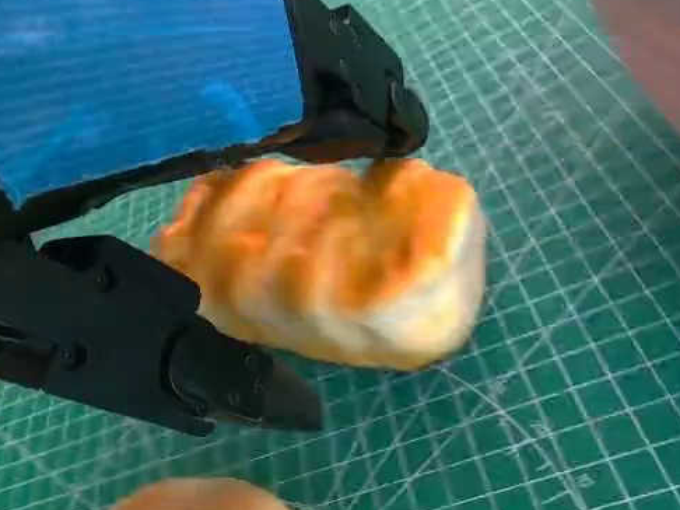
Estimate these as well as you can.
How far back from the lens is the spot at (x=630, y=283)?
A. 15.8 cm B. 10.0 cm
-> A.
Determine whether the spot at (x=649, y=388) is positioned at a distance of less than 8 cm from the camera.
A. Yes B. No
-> B.
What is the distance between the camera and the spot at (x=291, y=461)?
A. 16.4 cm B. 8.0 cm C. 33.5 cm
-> A.
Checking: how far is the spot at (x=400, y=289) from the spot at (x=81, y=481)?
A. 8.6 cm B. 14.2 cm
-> B.
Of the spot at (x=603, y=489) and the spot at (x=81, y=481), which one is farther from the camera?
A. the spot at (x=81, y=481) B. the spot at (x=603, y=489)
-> A.
